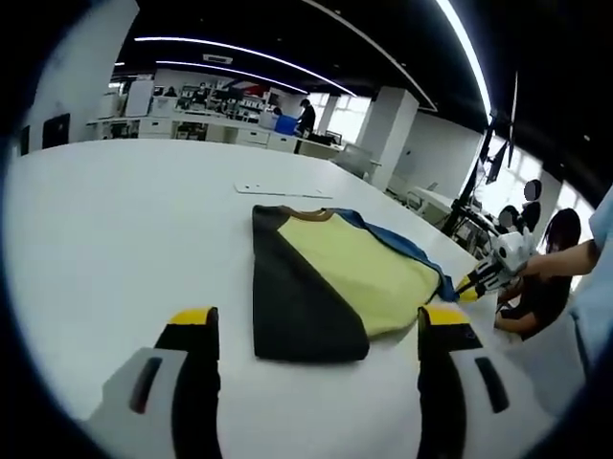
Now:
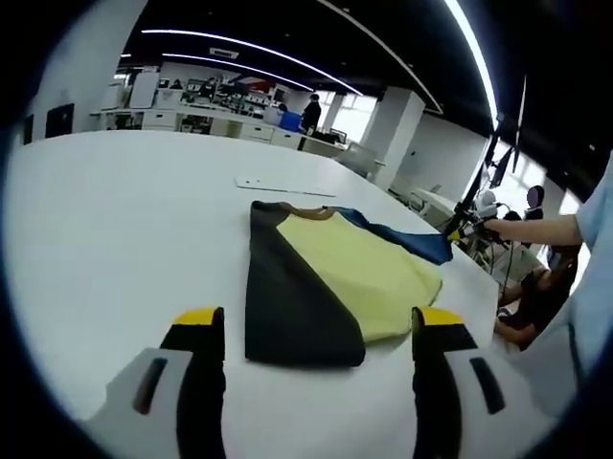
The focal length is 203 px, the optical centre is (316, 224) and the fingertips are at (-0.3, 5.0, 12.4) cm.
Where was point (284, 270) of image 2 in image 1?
[288, 270]
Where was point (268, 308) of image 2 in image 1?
[274, 307]
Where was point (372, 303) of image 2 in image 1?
[374, 300]
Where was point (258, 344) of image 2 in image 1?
[265, 342]
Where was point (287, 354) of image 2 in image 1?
[294, 350]
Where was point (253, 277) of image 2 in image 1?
[258, 279]
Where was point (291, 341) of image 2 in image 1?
[297, 338]
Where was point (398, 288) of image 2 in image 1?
[399, 285]
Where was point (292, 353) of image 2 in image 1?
[299, 349]
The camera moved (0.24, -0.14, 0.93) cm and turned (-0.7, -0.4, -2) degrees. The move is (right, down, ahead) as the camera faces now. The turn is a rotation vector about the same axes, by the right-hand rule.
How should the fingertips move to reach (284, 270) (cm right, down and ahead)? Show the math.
Same point in image 1: (288, 270)
Lens distortion: small
Corrected for the turn = (288, 270) rotated by (0.7, 0.4, 2) degrees = (288, 266)
Shift in x = 288 - 284 = 4 px, too small to triangulate
Depth by eye ~ 23.1 cm
Right of the camera ~ -3.7 cm
Down from the camera ~ 5.4 cm
From the fingertips = (right, down, depth) - fingertips = (-3.7, 5.4, 23.1) - (-0.3, 5.0, 12.4) = (-3.4, 0.4, 10.7) cm
Would the fingertips close on that exact spot? no
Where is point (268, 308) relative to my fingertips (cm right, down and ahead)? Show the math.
Same point in image 1: (274, 307)
Lens distortion: small
Corrected for the turn = (274, 307) rotated by (0.7, 0.4, 2) degrees = (273, 303)
Shift in x = 273 - 268 = 5 px, too small to triangulate
Depth by eye ~ 17.9 cm
Right of the camera ~ -4.6 cm
Down from the camera ~ 8.1 cm
From the fingertips = (right, down, depth) - fingertips = (-4.6, 8.1, 17.9) - (-0.3, 5.0, 12.4) = (-4.3, 3.1, 5.5) cm
Would the fingertips close on that exact spot? no
